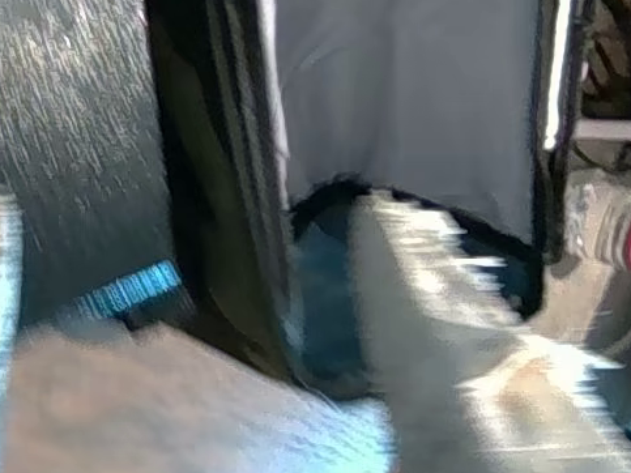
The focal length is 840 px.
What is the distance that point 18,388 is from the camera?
1.401 ft

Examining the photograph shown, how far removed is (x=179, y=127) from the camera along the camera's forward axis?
0.326m

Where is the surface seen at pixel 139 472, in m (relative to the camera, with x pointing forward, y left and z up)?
(0.505, 0.108, -0.146)

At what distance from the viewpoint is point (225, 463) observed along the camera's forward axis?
1.849 feet

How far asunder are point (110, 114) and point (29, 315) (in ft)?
0.230

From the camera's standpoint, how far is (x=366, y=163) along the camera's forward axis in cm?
54.1

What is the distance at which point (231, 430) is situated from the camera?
563 millimetres

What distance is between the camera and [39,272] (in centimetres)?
26.0

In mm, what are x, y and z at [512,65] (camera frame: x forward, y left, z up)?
(448, -92, 83)

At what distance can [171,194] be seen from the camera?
348 millimetres

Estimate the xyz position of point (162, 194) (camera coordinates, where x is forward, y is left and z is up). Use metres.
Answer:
(0.291, 0.053, 0.015)

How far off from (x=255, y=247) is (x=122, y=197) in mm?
72

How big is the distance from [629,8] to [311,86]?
35.3cm

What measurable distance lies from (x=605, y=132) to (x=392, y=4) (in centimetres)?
29.4

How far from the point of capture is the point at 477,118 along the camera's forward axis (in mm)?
475

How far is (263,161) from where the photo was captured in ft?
1.053
